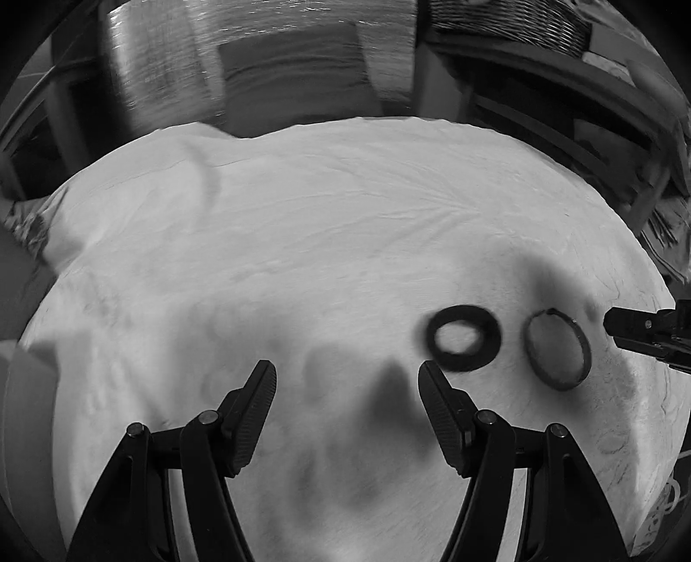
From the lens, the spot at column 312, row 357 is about 14.9 cm away.
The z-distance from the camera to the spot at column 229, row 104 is 48.6 cm.
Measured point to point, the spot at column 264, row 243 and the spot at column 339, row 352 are 11.4 cm apart.
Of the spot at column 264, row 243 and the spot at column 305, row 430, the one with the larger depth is the spot at column 264, row 243.
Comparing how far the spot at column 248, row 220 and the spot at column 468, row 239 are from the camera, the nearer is the spot at column 468, row 239.
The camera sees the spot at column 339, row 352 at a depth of 14.9 cm.
